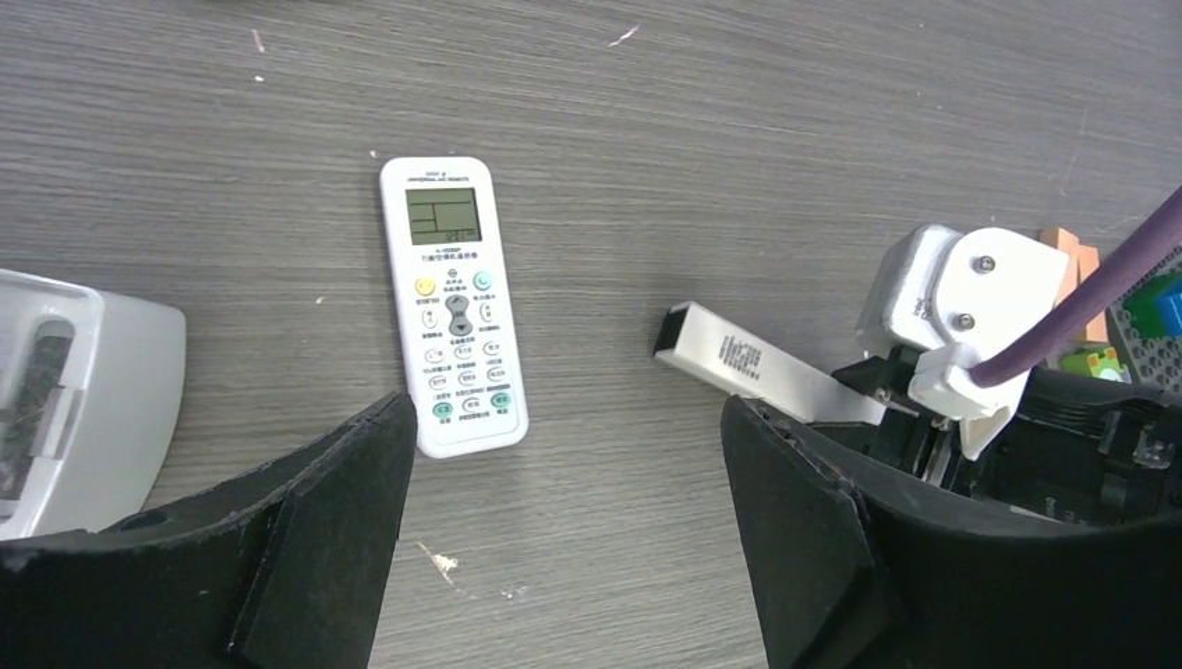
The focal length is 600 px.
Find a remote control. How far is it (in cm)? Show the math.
Pixel: (462, 361)
Endpoints: (430, 157), (475, 451)
Span in pixels = √((475 - 430)² + (451 - 157)²) = 297 px
Physical span ≈ 13.0 cm
Distance = focal length · physical span / span in pixels = 600 · 13.0 / 297 = 26.3 cm
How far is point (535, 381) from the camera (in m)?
0.293
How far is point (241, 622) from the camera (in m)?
0.069
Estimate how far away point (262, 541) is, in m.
0.074
